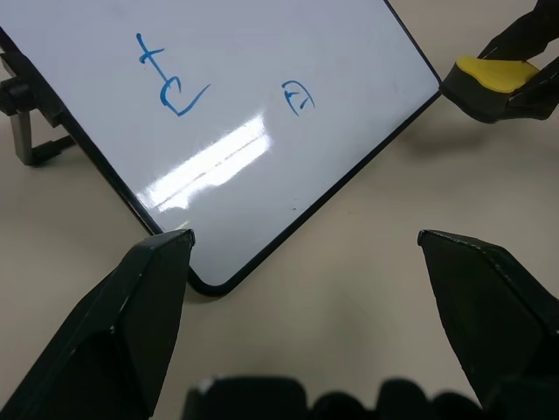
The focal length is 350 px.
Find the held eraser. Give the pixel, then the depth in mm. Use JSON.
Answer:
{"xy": [497, 73], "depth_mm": 184}

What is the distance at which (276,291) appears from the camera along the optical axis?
0.18 m

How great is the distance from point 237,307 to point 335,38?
0.20 metres

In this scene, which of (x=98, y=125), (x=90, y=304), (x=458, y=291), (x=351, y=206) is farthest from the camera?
(x=351, y=206)

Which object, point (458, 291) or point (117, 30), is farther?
point (117, 30)

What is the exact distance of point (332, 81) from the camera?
231 millimetres

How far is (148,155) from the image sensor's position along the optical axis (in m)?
0.16

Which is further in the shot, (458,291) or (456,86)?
(456,86)

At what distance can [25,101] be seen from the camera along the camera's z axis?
0.14m

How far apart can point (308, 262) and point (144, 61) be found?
0.13 m

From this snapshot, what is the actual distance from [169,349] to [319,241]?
132mm

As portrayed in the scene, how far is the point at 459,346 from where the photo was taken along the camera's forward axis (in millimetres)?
81

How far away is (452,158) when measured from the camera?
25.5 cm

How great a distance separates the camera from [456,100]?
0.19m

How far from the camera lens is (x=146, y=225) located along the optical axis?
15.3 centimetres

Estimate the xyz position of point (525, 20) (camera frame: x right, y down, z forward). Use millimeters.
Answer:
(140, -108, 193)

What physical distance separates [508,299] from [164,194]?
138mm

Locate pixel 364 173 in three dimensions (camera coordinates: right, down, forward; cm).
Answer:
(6.0, -2.7, 24.3)
